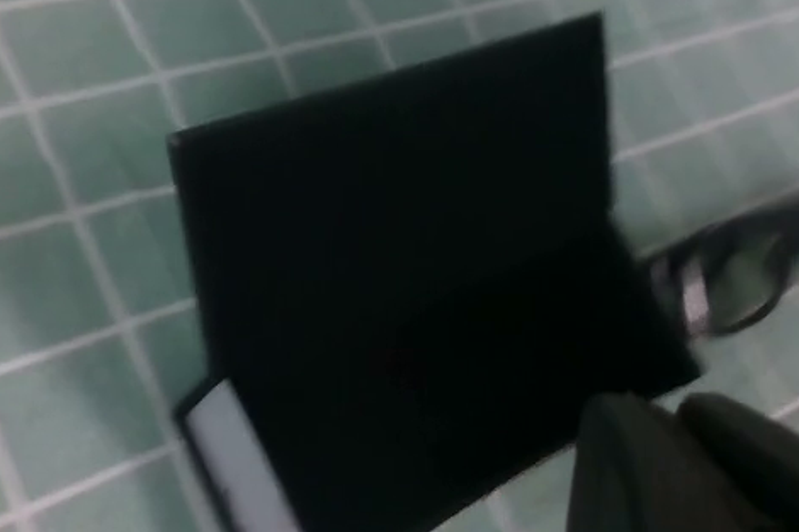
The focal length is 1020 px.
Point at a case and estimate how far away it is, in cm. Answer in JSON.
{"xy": [413, 323], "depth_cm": 30.5}
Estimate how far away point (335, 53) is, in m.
0.392
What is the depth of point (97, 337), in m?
0.306
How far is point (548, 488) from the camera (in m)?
0.343
